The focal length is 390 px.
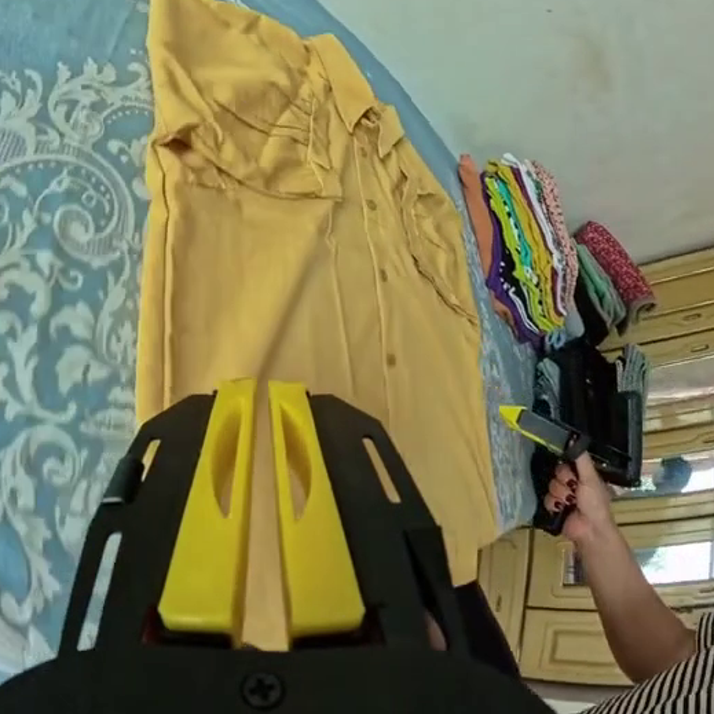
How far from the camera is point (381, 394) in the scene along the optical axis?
22.97 inches

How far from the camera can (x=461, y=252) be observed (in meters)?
1.04

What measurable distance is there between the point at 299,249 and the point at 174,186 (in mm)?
188

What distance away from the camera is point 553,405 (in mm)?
1674

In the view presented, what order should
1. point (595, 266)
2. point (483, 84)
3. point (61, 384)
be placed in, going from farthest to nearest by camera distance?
1. point (595, 266)
2. point (483, 84)
3. point (61, 384)

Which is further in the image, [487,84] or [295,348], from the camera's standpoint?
[487,84]

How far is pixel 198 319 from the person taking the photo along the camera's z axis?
0.34 meters

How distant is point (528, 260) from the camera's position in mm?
1251

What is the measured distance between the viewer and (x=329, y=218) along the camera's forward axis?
564mm

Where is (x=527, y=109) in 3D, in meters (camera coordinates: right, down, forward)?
(0.683, -0.917, 1.257)

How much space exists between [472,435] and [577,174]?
1459mm

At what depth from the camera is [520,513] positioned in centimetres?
120.4

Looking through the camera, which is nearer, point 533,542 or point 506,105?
point 506,105

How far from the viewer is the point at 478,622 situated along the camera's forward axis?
0.64m

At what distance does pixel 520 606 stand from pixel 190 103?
2883mm

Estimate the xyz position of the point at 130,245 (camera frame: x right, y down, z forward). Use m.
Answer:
(-0.197, -0.106, 0.298)

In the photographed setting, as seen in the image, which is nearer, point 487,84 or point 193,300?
point 193,300

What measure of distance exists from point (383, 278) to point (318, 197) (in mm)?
184

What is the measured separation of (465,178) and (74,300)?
146.8 centimetres

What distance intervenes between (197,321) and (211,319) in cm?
1.7

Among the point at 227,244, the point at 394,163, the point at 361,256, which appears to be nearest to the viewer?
the point at 227,244

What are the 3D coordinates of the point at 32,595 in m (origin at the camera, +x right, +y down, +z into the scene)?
(-0.206, 0.156, 0.158)

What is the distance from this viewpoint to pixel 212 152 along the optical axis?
0.38 m
